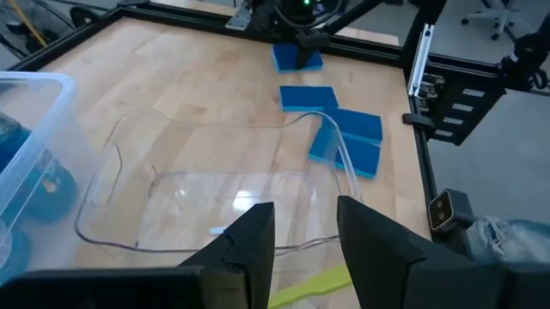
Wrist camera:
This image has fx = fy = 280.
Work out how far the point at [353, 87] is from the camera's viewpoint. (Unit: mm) approx. 584 mm
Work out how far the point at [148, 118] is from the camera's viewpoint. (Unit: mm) approx. 472 mm
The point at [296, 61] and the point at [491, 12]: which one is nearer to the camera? the point at [296, 61]
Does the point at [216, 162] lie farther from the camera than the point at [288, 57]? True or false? false
